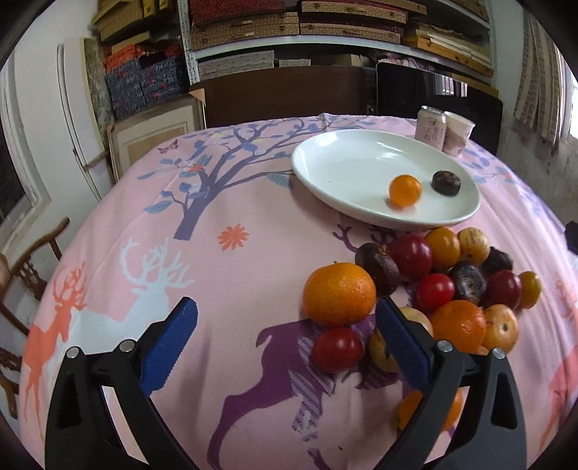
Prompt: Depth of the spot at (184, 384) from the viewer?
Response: 11.6 cm

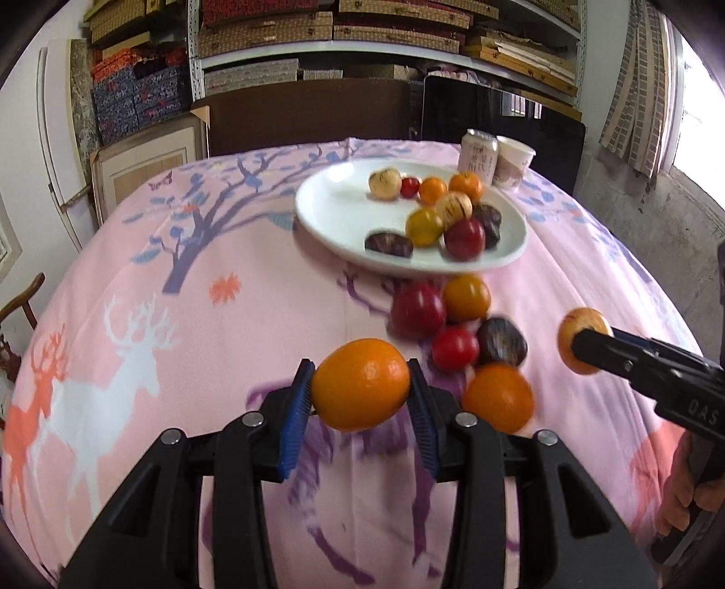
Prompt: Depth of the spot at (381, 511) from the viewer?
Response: 11.5 cm

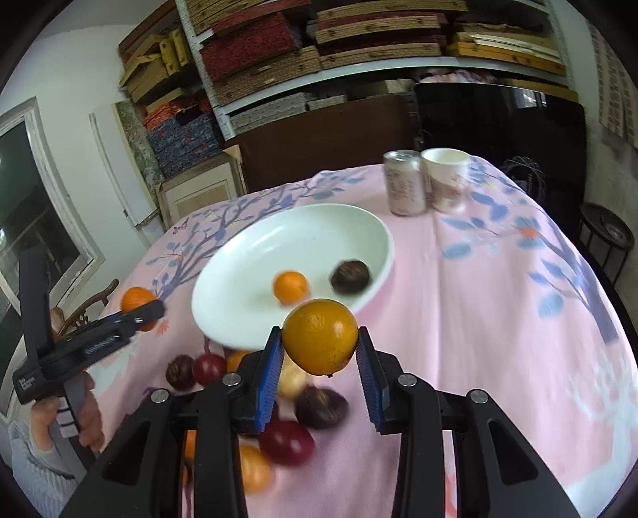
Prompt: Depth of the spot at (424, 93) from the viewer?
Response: 71.1 cm

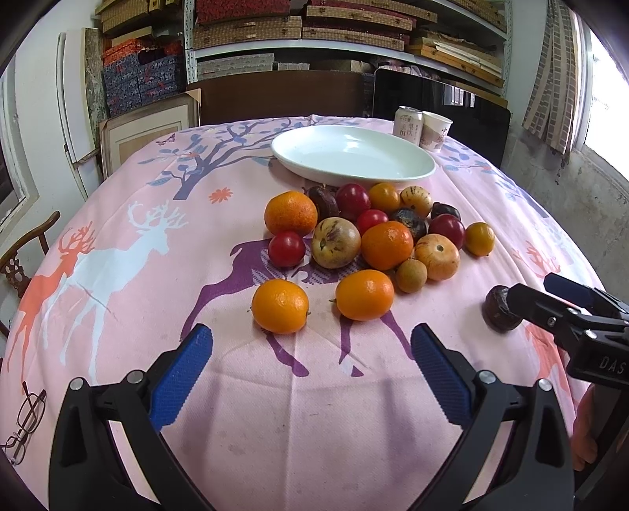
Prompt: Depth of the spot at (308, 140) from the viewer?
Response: 40.2 cm

